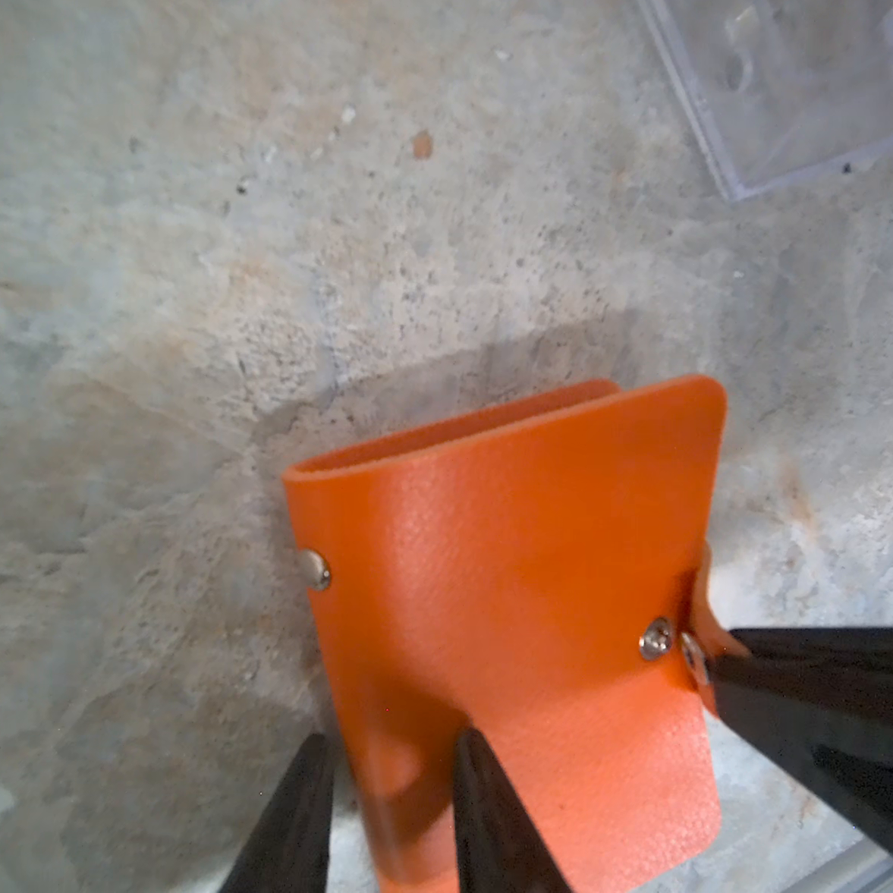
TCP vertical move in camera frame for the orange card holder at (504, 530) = up
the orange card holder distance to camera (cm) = 8.1
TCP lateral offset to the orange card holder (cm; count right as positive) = 1.9
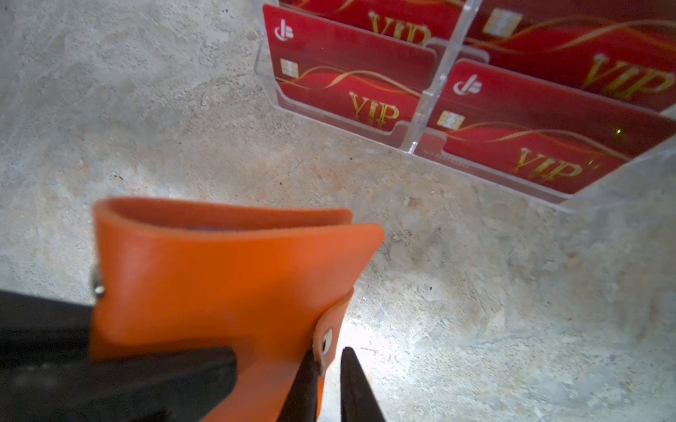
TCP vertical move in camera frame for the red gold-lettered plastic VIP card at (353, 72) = up
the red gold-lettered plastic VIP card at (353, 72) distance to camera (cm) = 12.3
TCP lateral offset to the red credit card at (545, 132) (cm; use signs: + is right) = 10.2
